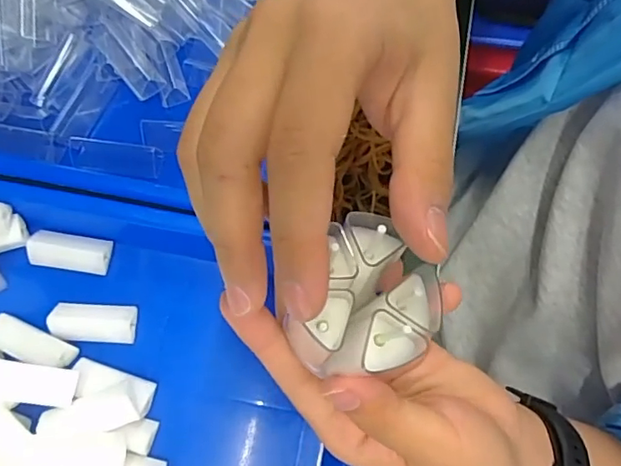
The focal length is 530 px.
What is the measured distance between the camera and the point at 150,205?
1.007 feet

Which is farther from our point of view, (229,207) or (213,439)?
(213,439)

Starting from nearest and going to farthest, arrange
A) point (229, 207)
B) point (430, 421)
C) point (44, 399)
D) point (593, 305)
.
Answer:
point (229, 207)
point (430, 421)
point (44, 399)
point (593, 305)

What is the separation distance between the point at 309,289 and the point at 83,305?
0.212m

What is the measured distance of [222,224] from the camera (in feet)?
0.483

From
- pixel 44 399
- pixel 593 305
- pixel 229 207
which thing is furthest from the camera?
pixel 593 305

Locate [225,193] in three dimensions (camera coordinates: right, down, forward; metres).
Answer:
(-0.023, -0.011, 0.143)

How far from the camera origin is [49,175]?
310mm

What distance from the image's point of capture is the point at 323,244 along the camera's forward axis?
0.137m

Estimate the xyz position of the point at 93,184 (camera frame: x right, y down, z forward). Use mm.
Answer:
(-128, -28, 310)

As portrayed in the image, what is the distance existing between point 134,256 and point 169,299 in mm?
35

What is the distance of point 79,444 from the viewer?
268 mm

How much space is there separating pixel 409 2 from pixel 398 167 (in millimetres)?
51

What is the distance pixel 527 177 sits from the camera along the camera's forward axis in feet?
1.138

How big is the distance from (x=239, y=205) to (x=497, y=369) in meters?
0.292

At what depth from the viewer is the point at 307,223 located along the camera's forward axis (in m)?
0.136

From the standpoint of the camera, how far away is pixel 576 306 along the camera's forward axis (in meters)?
0.330

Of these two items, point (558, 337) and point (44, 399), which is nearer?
point (44, 399)

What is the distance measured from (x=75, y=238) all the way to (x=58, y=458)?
0.405 feet

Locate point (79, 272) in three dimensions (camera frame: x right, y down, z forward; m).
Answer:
(-0.139, 0.024, 0.317)

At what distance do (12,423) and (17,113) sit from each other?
0.623ft

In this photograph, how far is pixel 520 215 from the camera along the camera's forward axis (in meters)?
0.359
